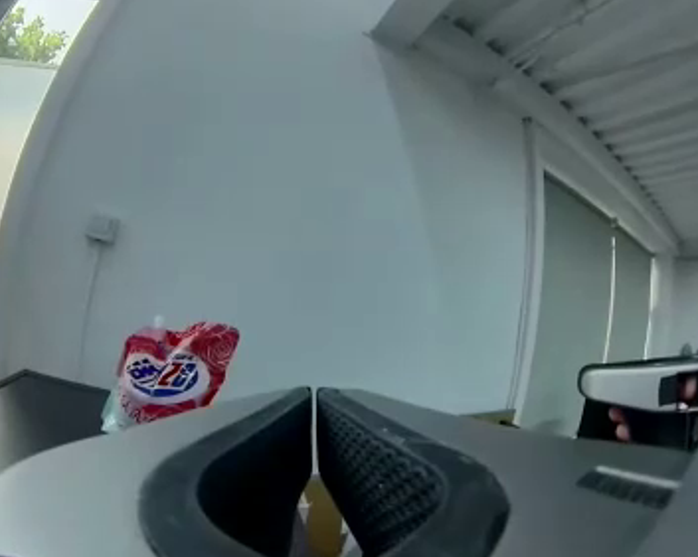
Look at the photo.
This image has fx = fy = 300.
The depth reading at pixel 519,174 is 1.6 m.
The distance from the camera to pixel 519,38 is 1.3 m.
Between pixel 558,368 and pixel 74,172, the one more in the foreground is pixel 74,172.
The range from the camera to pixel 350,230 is 1.1 m.
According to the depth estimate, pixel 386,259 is 1.2 m from the camera.
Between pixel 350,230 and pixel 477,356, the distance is 0.9 m.
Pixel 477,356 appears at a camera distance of 1.4 m.
